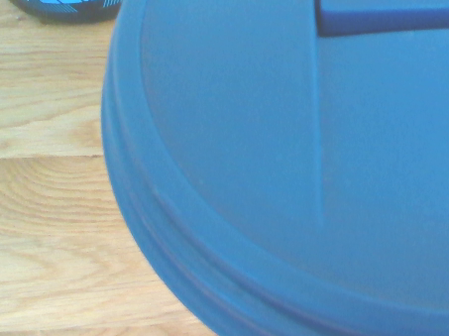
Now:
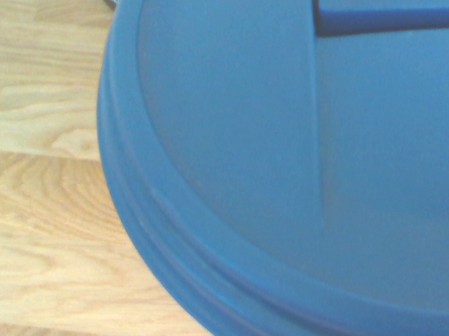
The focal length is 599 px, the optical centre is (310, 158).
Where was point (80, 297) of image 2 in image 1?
[12, 298]
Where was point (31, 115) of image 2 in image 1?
out of view
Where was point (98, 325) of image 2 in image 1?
[34, 324]
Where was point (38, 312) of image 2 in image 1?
out of view
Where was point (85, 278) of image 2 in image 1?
[16, 278]
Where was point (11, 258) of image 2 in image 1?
out of view
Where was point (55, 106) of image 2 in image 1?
out of view
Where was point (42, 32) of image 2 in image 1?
out of view
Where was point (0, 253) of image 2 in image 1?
out of view
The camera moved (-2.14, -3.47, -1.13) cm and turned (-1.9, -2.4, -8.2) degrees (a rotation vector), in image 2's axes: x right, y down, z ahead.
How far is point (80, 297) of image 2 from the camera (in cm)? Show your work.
Match in image 1: (12, 298)
Lens distortion: small
With the camera's turn undone = (12, 298) rotated by (1.9, 2.4, 8.2) degrees = (29, 234)
Shift in y = 234 - 297 = -63 px
Pixels from centre = 234 - 158 = 76 px
Depth = (focal length * move down - pixels from centre * move ahead) / shift = (599 * (-3.47) - 76 * (-1.13)) / (-63) = (-2078.53 - (-85.88)) / (-63) = -1992.65 / (-63) = 31.6 cm
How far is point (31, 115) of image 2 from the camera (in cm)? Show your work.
Match in image 1: out of view, so can't triangulate
Depth ≈ 37.5 cm
